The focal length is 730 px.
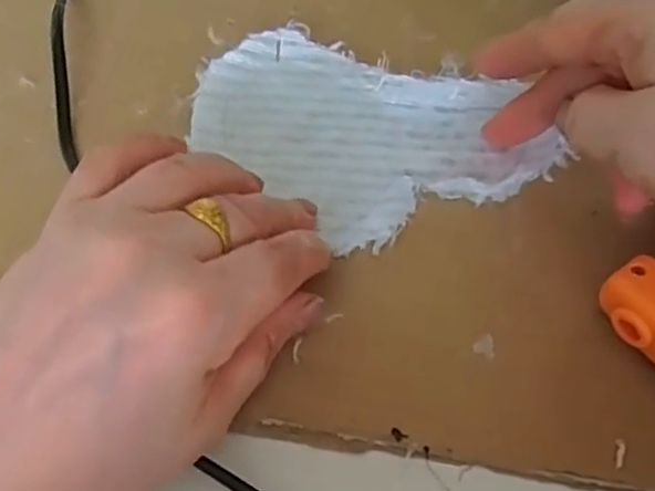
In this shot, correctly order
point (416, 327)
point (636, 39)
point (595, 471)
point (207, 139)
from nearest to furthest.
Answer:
point (636, 39)
point (595, 471)
point (416, 327)
point (207, 139)

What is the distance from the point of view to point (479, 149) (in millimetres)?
290

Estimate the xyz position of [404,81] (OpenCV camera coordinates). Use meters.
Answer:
(0.031, -0.066, 0.291)

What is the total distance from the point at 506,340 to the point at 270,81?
0.142 metres

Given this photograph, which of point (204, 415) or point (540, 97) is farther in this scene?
point (540, 97)

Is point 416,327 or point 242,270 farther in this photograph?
point 416,327

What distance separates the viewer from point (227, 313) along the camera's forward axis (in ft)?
0.638

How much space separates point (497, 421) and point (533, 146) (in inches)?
4.42

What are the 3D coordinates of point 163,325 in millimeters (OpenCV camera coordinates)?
(-42, 20, 185)

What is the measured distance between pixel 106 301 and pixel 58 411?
30 mm

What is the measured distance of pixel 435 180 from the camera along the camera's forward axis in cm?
27.8

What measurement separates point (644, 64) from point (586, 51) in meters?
0.025

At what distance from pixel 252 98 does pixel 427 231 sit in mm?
92

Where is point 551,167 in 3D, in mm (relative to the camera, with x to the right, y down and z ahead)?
(87, -30, 282)

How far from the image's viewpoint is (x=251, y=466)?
23.6 cm

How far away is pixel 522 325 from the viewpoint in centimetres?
24.9

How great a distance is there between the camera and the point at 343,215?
273 mm

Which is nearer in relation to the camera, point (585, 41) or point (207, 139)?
point (585, 41)

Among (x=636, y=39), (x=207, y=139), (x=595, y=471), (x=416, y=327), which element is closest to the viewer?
(x=636, y=39)

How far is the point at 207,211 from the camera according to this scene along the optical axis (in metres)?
0.214

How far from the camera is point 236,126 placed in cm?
29.3

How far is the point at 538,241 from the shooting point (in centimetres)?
26.6

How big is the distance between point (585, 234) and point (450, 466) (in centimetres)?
9.9
